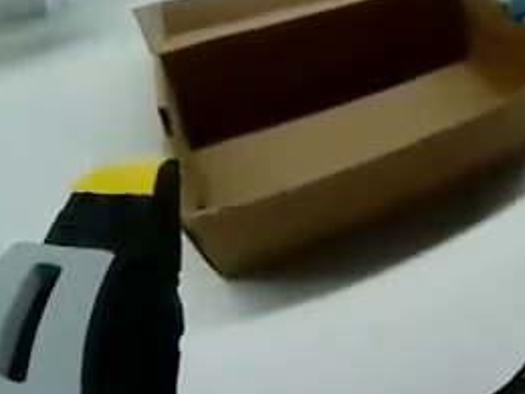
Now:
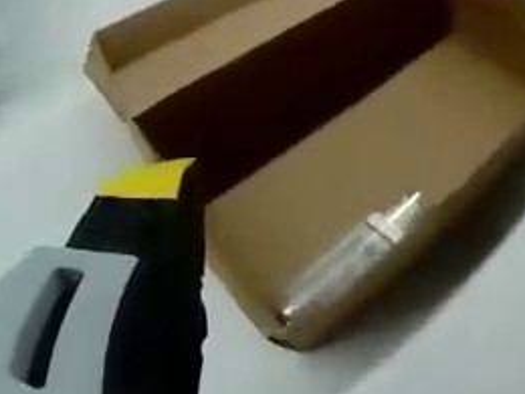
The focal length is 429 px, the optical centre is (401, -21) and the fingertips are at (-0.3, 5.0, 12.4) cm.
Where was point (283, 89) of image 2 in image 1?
[292, 68]
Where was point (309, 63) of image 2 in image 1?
[320, 50]
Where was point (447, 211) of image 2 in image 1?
[399, 188]
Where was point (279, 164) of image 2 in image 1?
[275, 131]
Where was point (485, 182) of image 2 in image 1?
[436, 173]
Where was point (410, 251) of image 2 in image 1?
[357, 212]
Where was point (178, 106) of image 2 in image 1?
[198, 55]
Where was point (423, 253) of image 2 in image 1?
[372, 217]
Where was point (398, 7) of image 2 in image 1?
[413, 21]
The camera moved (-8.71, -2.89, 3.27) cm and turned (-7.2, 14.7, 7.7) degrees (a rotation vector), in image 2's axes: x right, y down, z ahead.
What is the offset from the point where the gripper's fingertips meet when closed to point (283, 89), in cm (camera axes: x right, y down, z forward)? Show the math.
Match in image 1: (292, 68)
Lens distortion: small
Corrected for the turn = (292, 68) rotated by (7.2, -14.7, -7.7) degrees = (179, 42)
Parallax in x = 179 - 283 = -104 px
Pixels from centre = 179 - 401 = -222 px
Depth = (focal length * move right - pixels from centre * move ahead) / parallax = (429 * (-8.71) - (-222) * 3.27) / (-104) = (-3736.59 - (-725.94)) / (-104) = -3010.65 / (-104) = 28.9 cm
Right of the camera ~ -8.4 cm
Down from the camera ~ 7.8 cm
Offset = (right, down, depth) - fingertips = (-8.4, 7.8, 28.9) - (-0.3, 5.0, 12.4) = (-8.1, 2.8, 16.5) cm
Between the fingers? no
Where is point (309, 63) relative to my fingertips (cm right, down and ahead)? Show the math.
Match in image 1: (320, 50)
Lens distortion: small
Corrected for the turn = (320, 50) rotated by (7.2, -14.7, -7.7) degrees = (208, 18)
Parallax in x = 208 - 309 = -101 px
Pixels from centre = 208 - 401 = -193 px
Depth = (focal length * move right - pixels from centre * move ahead) / parallax = (429 * (-8.71) - (-193) * 3.27) / (-101) = (-3736.59 - (-631.11)) / (-101) = -3105.48 / (-101) = 30.7 cm
Right of the camera ~ -6.8 cm
Down from the camera ~ 6.2 cm
Offset = (right, down, depth) - fingertips = (-6.8, 6.2, 30.7) - (-0.3, 5.0, 12.4) = (-6.5, 1.2, 18.3) cm
Between the fingers? no
